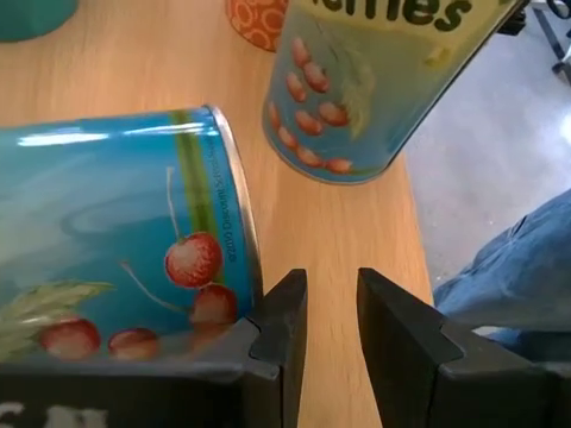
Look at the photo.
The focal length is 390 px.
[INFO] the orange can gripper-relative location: Left 2.6 cm; up 8.0 cm; forward 10.3 cm
